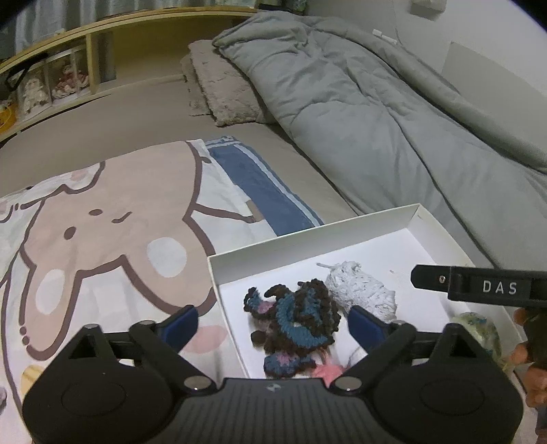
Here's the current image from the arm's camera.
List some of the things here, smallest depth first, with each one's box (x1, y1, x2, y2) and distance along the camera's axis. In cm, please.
- pink yarn ball: [311, 363, 344, 388], 17.4 cm
- brown blue crocheted toy: [244, 279, 341, 377], 20.3 cm
- white yarn ball: [317, 261, 397, 323], 24.0 cm
- cartoon print blanket: [0, 137, 321, 444], 27.8 cm
- white open box: [208, 204, 522, 378], 33.5 cm
- gray comforter: [213, 12, 547, 270], 39.2 cm
- beige fluffy pillow: [189, 40, 276, 126], 55.0 cm

